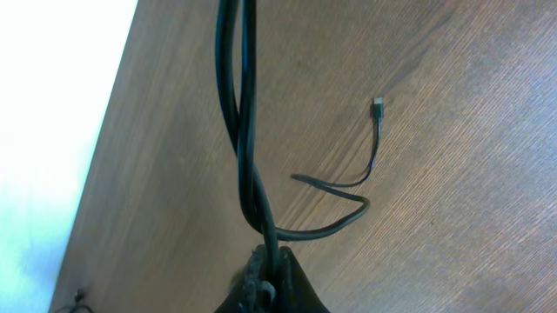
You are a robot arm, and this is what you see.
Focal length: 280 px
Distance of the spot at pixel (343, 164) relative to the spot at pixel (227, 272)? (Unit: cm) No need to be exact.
approx. 26 cm
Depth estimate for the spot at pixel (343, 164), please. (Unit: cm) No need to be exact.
approx. 34 cm
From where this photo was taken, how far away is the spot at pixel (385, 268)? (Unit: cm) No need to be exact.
approx. 34 cm
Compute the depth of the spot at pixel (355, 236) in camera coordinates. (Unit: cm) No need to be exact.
approx. 35 cm
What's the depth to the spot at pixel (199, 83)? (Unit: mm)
approx. 421 mm
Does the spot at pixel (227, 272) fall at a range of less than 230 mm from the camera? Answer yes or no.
no
